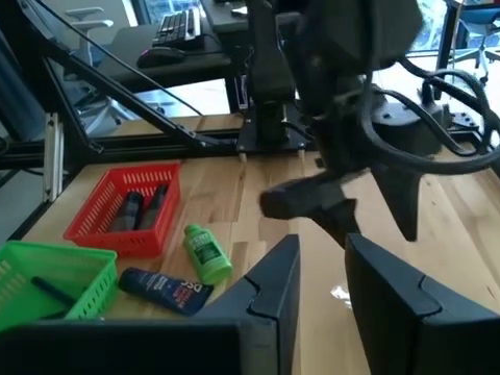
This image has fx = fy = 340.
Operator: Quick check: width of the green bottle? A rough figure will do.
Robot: 4 centimeters
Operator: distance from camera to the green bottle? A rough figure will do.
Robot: 40 centimeters
